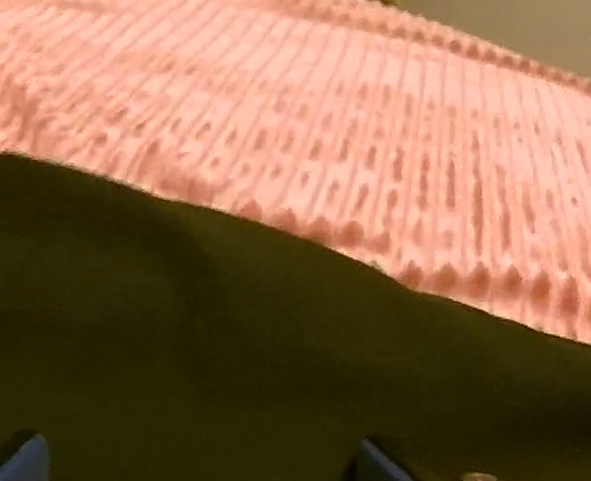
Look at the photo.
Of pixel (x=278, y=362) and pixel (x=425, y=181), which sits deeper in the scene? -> pixel (x=425, y=181)
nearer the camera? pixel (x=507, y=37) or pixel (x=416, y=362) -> pixel (x=416, y=362)
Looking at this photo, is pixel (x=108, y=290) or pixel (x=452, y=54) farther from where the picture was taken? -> pixel (x=452, y=54)
